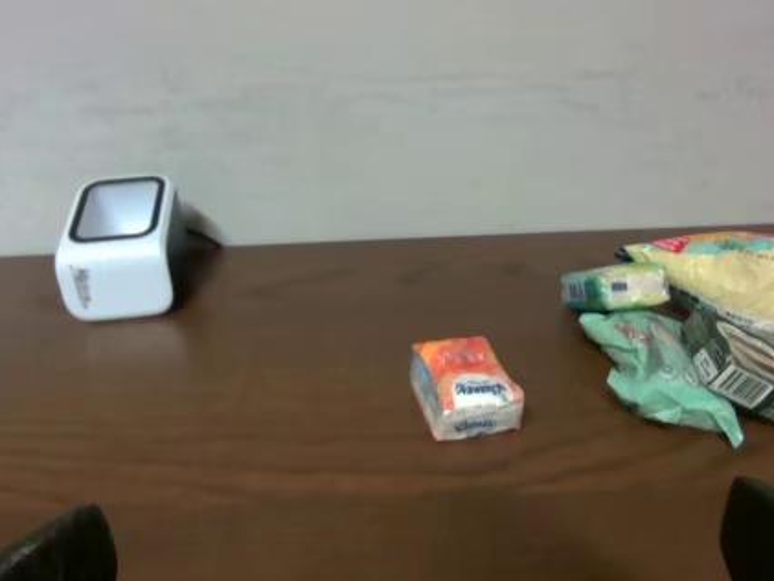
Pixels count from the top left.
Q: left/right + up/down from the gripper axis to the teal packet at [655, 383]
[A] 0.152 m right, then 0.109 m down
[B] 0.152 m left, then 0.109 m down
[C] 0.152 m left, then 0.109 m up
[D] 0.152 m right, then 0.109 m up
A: [A]
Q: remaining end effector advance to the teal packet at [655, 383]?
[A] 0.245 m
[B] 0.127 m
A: [A]
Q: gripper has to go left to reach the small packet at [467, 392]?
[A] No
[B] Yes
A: [A]
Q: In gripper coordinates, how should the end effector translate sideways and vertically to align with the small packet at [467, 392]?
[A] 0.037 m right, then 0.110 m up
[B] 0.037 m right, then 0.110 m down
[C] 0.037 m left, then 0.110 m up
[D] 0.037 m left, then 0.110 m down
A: [B]
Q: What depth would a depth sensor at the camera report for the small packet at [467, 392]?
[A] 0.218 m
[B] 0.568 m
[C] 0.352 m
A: [C]
